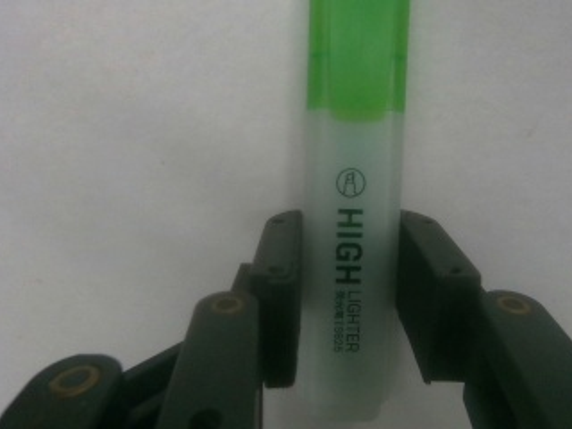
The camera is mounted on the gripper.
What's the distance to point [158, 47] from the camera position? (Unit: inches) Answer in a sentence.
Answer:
Point [158, 47] lies at roughly 4.4 in from the camera.
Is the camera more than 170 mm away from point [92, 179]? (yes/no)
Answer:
no
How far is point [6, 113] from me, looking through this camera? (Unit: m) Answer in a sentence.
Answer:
In camera coordinates, point [6, 113] has a depth of 0.118 m.
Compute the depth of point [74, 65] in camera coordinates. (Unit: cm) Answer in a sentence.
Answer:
The z-distance from the camera to point [74, 65] is 11.4 cm.
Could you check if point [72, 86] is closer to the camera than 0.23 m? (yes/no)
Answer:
yes
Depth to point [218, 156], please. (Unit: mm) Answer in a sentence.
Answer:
The z-distance from the camera to point [218, 156] is 117 mm.
